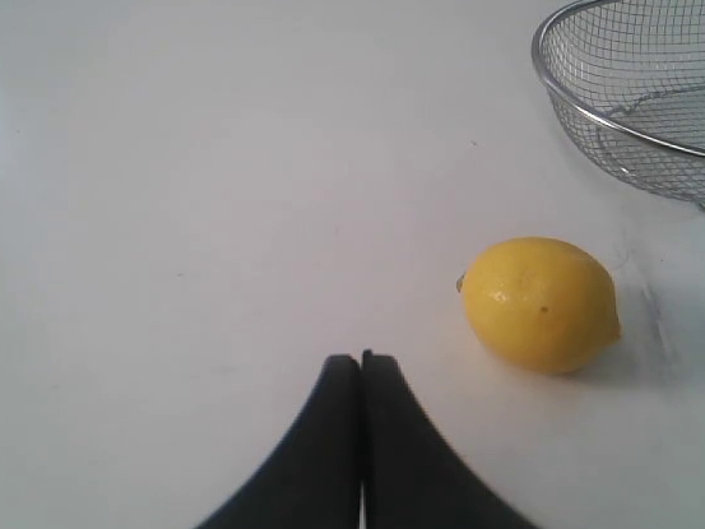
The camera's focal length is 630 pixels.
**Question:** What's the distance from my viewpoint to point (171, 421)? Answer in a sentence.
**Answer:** The z-distance from the camera to point (171, 421) is 25.5 cm.

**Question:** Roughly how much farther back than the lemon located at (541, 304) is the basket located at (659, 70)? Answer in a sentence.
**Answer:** From the viewpoint, the basket located at (659, 70) is farther than the lemon located at (541, 304) by approximately 19.8 cm.

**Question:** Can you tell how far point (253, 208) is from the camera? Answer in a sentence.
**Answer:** Point (253, 208) is at a depth of 35.4 cm.

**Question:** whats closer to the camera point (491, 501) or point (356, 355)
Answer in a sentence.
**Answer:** Of point (491, 501) and point (356, 355), the one in front from the camera's view is point (491, 501).

